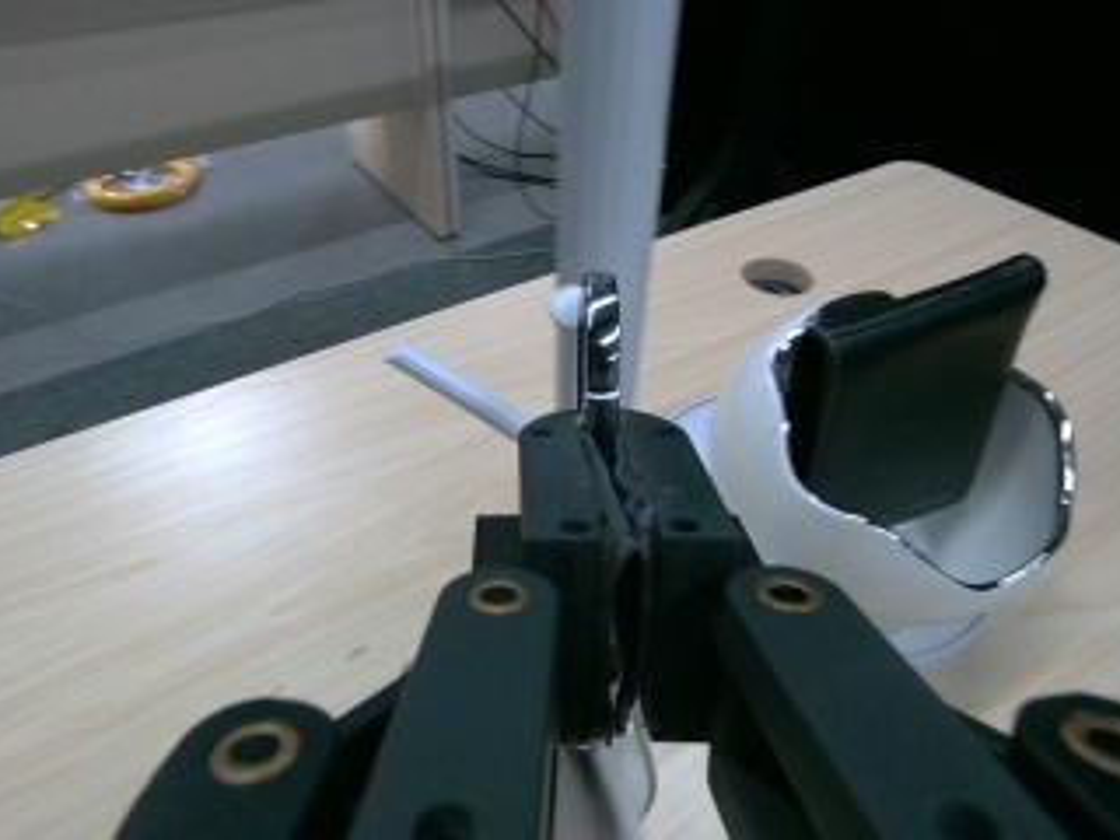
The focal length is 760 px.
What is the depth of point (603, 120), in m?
0.14
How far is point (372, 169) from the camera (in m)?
2.62
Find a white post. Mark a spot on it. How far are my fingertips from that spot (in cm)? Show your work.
Where the fingertips would meet: at (600, 470), depth ≈ 11.4 cm
White post: at (624, 201), depth ≈ 15.5 cm
Forward = object depth - fingertip depth = 15.5 - 11.4 = 4.1 cm
Right of the fingertips ≈ 0.9 cm
Down from the fingertips ≈ -5.2 cm
Distance = √(forward² + right² + down²) = √(4.1² + 0.9² + (-5.2)²) = 6.7 cm
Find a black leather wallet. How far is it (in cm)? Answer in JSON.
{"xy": [897, 362], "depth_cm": 25.4}
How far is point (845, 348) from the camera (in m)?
0.24
